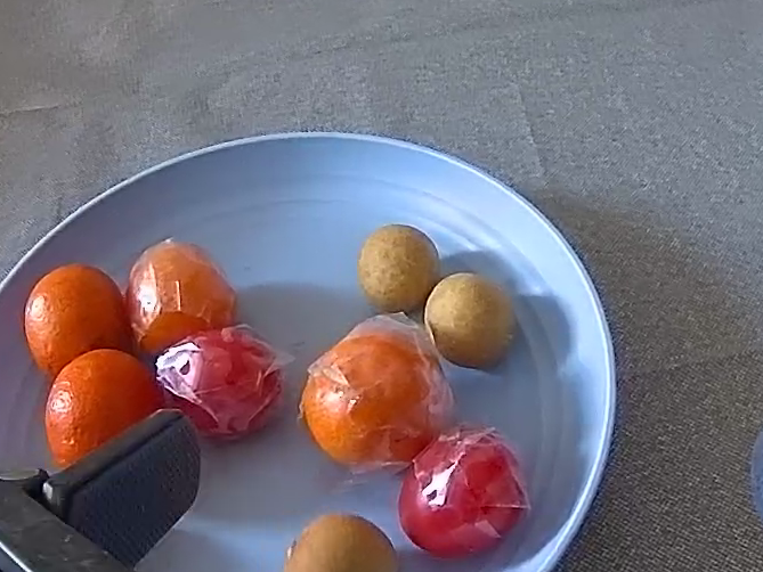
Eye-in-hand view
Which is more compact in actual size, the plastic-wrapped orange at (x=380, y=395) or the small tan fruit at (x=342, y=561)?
The small tan fruit
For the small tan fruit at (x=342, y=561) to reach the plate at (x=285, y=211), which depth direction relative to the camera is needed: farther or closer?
Farther
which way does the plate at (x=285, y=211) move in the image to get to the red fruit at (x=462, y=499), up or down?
Down
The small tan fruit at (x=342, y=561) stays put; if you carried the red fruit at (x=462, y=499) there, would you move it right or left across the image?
Left
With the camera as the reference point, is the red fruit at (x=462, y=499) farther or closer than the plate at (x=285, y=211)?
Closer
